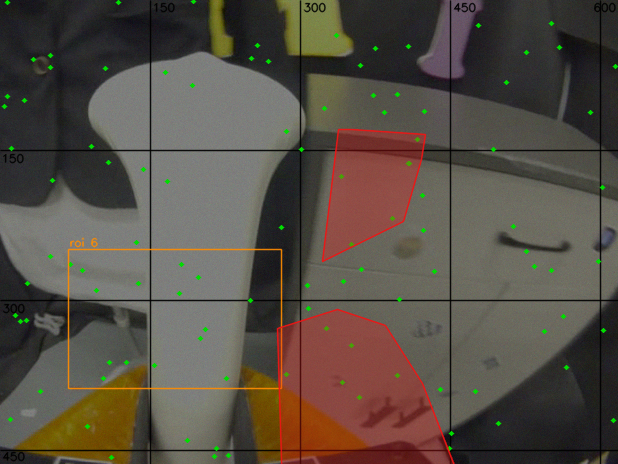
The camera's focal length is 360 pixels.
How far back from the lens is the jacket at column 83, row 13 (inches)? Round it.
10 inches.
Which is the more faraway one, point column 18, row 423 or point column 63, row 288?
Point column 18, row 423.
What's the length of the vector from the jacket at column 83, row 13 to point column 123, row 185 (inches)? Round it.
9 inches.
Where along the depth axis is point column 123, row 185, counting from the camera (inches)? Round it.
14 inches.
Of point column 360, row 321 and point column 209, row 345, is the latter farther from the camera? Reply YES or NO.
NO.
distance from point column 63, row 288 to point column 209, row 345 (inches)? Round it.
18 inches.
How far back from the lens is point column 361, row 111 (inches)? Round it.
14 inches.
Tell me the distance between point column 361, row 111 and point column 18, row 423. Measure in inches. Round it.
58 inches.
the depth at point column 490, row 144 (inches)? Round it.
12 inches.
